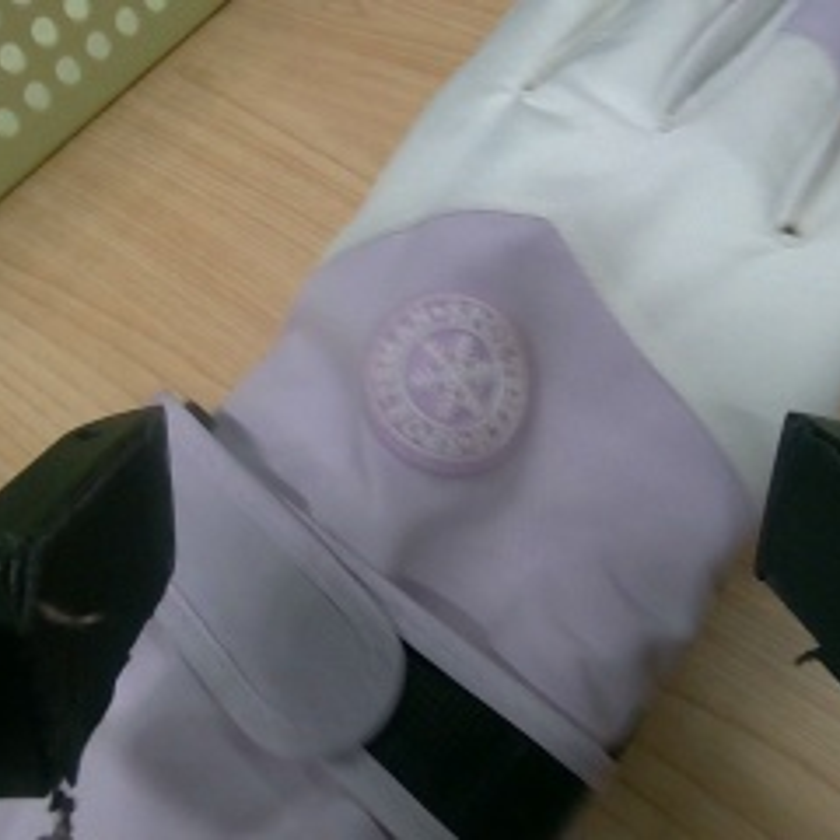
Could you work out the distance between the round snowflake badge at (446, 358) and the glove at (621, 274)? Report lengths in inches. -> 1.4
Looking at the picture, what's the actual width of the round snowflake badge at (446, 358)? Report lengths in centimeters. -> 2.7
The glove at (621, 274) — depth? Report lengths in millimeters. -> 129
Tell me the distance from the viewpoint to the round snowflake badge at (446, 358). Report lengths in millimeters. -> 122
